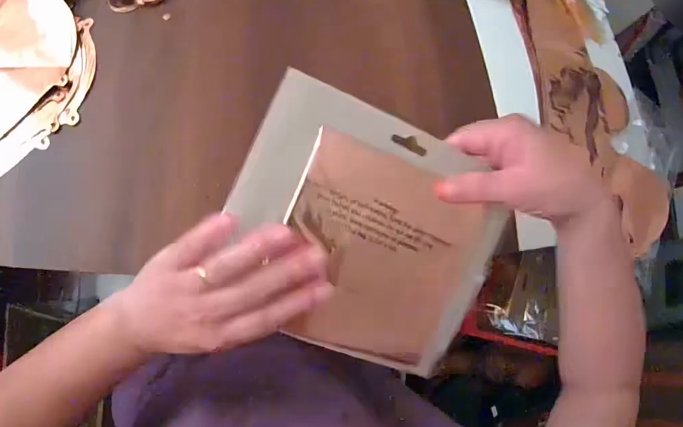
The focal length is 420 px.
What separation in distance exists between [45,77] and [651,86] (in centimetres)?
91.9

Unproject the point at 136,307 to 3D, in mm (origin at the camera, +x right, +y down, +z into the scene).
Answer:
(-137, 69, 257)

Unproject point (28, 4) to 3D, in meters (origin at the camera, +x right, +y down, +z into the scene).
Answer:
(-0.341, -0.225, 0.320)

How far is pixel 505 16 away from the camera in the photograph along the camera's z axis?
50.1cm

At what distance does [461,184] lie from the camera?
0.278 meters

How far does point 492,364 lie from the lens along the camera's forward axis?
29.84 inches

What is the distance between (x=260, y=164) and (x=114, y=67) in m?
0.222

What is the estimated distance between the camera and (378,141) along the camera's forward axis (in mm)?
279

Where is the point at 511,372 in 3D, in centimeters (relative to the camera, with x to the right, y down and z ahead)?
(35.6, 32.9, 76.4)

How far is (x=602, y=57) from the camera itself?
1.801ft

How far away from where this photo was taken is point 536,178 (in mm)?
255

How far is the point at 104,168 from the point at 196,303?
185 millimetres

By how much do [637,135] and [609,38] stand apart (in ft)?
0.581

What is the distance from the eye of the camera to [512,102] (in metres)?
0.476

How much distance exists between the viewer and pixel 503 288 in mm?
797

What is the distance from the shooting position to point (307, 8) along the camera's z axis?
0.421 metres
